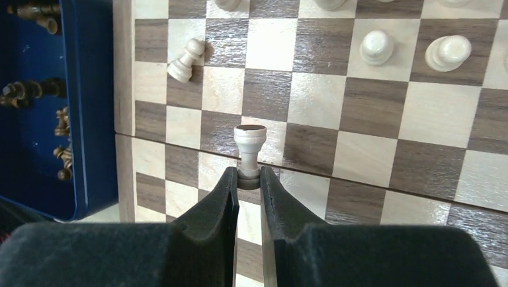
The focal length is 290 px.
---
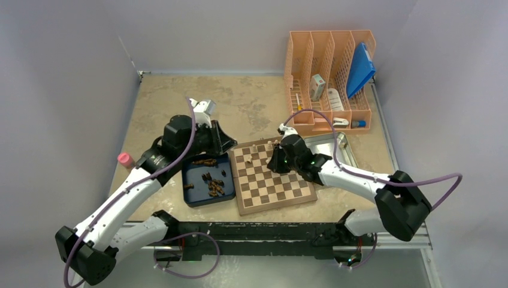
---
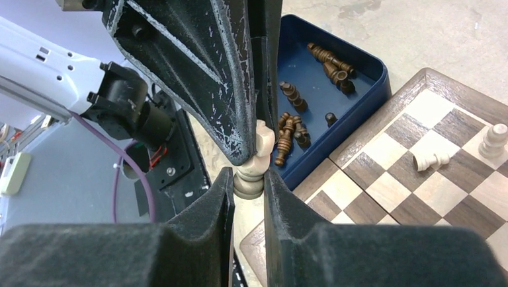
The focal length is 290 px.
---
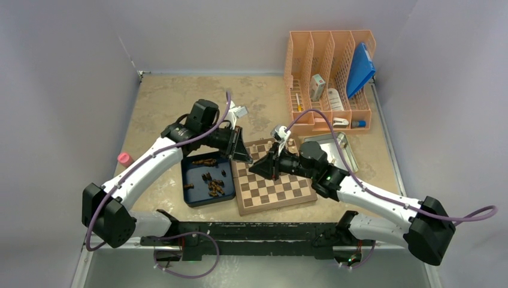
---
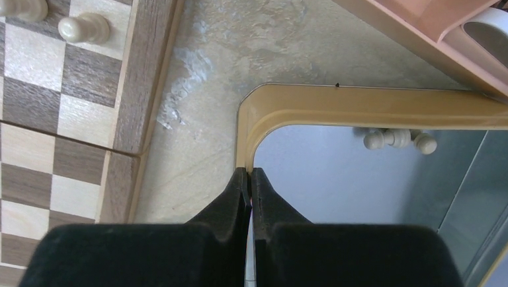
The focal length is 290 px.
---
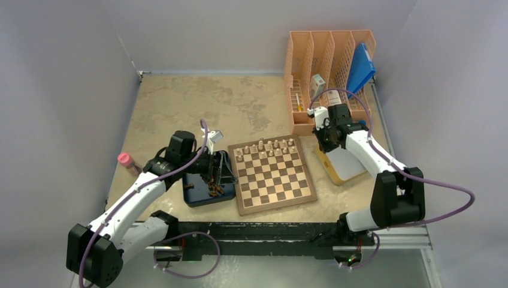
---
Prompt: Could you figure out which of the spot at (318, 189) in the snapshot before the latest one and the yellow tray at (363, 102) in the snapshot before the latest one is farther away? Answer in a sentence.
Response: The spot at (318, 189) in the snapshot before the latest one, it's more distant.

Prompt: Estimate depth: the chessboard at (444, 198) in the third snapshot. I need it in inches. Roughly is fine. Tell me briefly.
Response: I'd estimate 10 in.

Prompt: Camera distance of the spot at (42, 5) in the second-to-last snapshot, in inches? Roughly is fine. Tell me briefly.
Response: Estimated at 6 in.

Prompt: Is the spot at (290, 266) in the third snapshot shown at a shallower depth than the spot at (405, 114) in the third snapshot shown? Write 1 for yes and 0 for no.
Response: 1

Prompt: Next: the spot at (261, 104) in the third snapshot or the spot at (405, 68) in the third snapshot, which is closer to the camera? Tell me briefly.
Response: Closer: the spot at (261, 104) in the third snapshot

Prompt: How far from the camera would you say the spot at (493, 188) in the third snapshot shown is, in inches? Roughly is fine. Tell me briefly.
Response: Depth: 9 in.

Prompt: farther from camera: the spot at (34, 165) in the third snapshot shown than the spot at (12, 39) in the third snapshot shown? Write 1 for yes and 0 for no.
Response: 1

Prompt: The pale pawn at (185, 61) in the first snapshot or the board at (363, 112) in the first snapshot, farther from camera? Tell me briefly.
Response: Farther: the pale pawn

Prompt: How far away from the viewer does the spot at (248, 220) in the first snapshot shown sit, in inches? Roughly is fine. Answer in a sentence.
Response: The spot at (248, 220) in the first snapshot shown sits about 8 in away.

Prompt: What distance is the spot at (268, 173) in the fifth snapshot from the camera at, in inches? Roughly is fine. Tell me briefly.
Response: Approximately 9 in.

